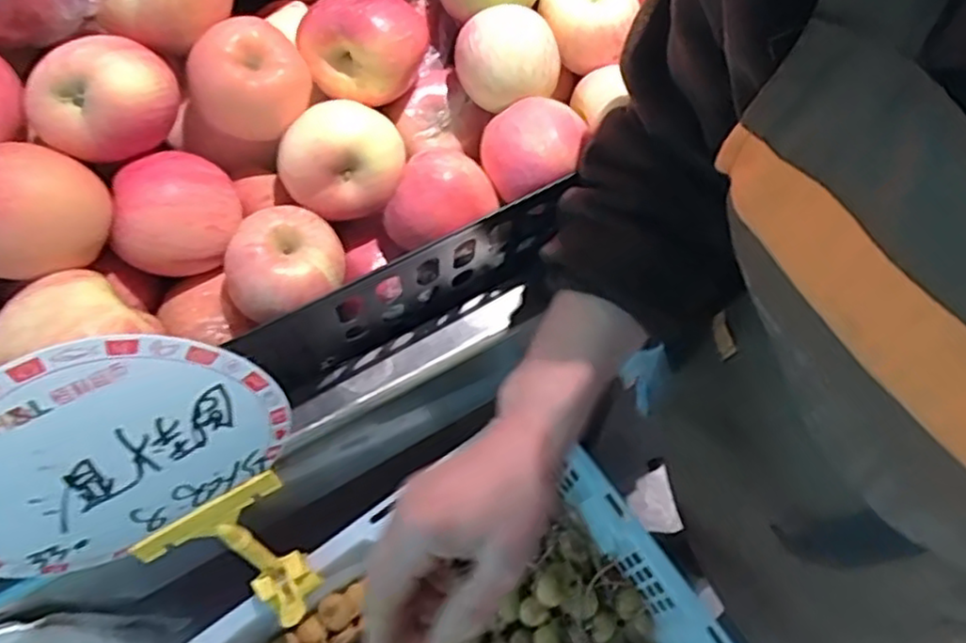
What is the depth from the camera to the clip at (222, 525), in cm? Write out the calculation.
Edge pixels: (133, 556), (278, 477)
Real size across the view ≈ 11.1 cm
Size in the image = √((278 - 133)² + (556 - 477)²) = 165 px
Focal length ≈ 700 px
Depth = focal length · real size / size in the image = 700 · 11.1 / 165 = 47.1 cm
